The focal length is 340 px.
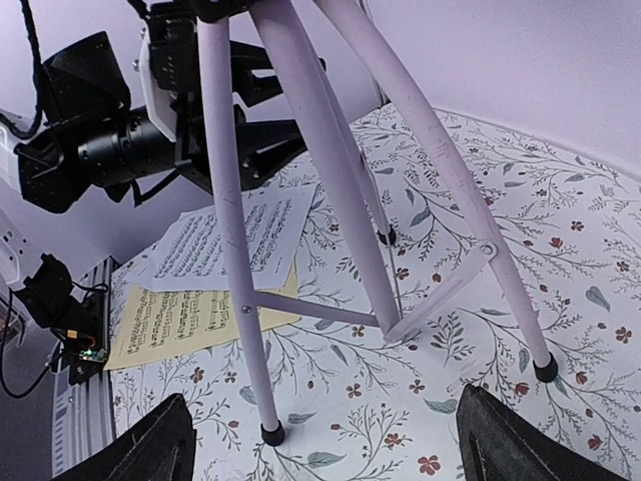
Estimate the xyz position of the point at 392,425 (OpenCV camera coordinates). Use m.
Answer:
(0.056, 0.149, 0.241)

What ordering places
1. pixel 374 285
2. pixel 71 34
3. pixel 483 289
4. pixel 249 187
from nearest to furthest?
1. pixel 374 285
2. pixel 249 187
3. pixel 483 289
4. pixel 71 34

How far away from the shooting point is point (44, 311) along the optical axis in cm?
36.4

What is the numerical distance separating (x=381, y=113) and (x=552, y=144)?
0.364 m

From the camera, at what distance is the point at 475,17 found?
0.438m

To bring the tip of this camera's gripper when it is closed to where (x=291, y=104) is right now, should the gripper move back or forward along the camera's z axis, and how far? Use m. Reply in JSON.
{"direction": "forward", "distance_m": 0.056}

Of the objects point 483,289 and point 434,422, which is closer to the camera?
point 434,422

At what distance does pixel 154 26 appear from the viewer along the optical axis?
126mm

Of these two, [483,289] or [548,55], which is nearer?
[483,289]

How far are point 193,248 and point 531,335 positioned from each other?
49.5 centimetres

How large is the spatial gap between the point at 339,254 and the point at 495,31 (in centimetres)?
43.0

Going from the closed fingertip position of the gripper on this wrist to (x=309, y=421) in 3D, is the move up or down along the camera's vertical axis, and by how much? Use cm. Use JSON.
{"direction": "down", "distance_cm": 10.5}

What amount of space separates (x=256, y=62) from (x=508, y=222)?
310 mm

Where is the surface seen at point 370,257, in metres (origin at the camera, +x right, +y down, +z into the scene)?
(0.029, 0.011, 0.206)

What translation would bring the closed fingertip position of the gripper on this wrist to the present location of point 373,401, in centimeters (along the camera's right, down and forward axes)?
(4.2, 8.4, 16.9)

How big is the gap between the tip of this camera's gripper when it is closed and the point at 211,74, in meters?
0.132

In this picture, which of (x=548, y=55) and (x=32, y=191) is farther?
(x=548, y=55)

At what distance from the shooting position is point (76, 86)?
0.187 meters

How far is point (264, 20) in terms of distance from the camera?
125mm

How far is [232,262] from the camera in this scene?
16.5 centimetres

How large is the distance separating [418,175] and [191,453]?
0.454 metres

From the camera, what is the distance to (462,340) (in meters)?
0.274

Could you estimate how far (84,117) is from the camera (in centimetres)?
20.4

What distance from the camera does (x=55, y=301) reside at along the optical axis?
38.0 centimetres

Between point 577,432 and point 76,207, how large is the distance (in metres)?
0.816

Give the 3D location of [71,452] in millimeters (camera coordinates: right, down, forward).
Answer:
(-317, 272, 292)

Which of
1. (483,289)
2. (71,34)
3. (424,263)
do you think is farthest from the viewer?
(71,34)
